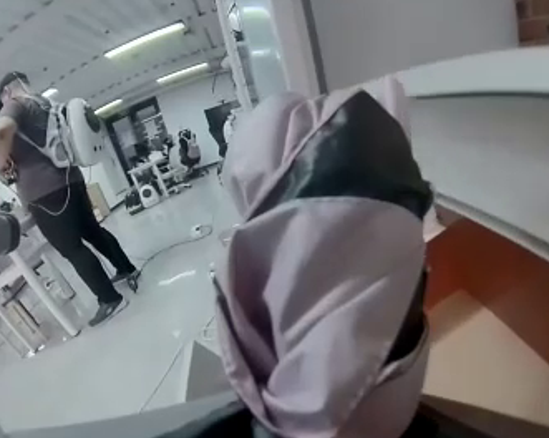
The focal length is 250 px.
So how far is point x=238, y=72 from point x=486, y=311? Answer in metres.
About 0.919 m.

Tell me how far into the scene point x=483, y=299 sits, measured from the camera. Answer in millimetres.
About 197 mm.

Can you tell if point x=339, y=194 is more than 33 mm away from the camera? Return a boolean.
True

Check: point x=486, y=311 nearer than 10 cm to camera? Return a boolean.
False

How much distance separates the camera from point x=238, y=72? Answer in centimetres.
About 81.5 cm.

